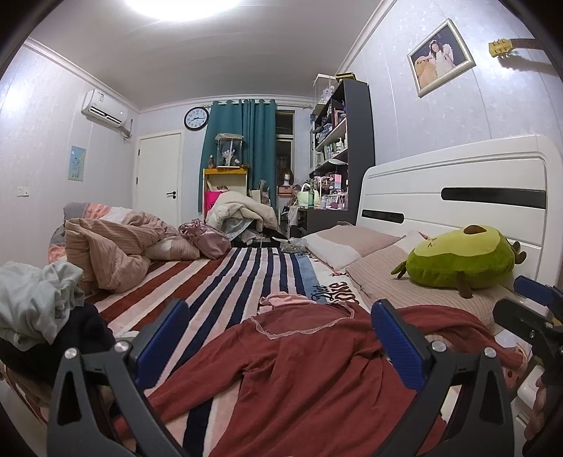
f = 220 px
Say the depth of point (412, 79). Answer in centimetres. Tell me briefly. The estimated depth of point (412, 79) from the camera is 92.2 centimetres.
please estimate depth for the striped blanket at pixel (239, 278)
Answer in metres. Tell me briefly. The depth of the striped blanket at pixel (239, 278) is 0.920 metres.
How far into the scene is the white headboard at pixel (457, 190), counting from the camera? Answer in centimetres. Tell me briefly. Along the camera's viewing axis, the white headboard at pixel (457, 190) is 64.9 centimetres out.
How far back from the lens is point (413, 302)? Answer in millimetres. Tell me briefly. From the viewpoint of this photo, point (413, 302) is 466 millimetres away.
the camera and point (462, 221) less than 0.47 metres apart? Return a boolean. false
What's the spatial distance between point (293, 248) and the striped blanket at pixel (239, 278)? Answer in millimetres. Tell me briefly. The real-world distance between point (293, 248) and the striped blanket at pixel (239, 278) is approximately 553 millimetres.
